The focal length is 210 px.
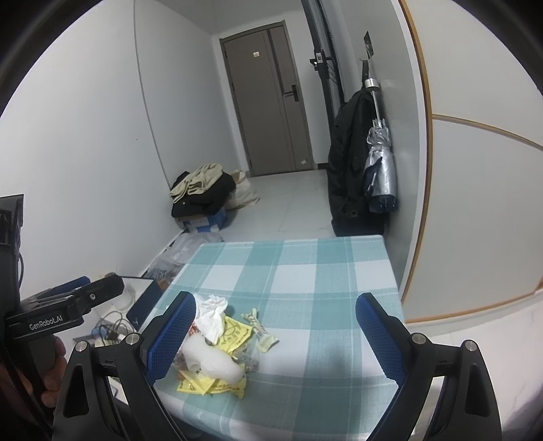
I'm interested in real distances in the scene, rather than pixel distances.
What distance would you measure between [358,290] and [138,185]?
1274 mm

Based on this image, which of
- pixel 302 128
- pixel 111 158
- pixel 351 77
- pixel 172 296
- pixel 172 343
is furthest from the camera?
pixel 302 128

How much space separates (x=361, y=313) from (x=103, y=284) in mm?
181

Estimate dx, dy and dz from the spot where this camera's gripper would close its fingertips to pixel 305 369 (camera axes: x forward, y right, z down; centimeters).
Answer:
(8.4, 3.3, 12.6)

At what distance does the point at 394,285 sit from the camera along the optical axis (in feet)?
0.94

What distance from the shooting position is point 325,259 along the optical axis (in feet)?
1.25

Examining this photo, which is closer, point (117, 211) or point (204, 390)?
point (204, 390)

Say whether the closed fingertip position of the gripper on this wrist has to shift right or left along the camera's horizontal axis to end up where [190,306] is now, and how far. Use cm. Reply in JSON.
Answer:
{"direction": "left", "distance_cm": 4.8}

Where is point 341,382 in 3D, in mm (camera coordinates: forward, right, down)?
(188, 74, 169)

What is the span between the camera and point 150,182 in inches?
44.77

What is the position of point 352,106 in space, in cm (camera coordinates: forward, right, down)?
(42.2, 18.7, -31.7)

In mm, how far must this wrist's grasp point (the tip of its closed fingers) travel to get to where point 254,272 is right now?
265

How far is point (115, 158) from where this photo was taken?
0.84 m

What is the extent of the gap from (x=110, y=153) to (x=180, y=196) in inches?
21.99

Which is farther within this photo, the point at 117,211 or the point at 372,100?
the point at 117,211

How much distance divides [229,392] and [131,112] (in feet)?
4.72

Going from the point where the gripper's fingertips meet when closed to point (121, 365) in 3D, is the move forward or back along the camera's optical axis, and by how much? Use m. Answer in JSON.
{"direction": "back", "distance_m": 0.082}

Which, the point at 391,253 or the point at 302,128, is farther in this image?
the point at 302,128

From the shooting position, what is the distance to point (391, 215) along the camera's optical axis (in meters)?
0.48

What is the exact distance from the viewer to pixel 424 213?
321mm

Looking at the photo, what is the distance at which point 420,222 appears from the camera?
332 millimetres

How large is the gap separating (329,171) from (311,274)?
0.974 feet

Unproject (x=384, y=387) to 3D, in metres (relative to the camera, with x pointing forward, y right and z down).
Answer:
(0.164, 0.119, 0.171)

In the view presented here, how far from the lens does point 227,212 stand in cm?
175.4

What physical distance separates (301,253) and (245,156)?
2.35 m

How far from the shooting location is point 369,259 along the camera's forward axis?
13.84 inches

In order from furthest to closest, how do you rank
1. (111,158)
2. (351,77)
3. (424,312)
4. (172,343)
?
(111,158) → (351,77) → (424,312) → (172,343)
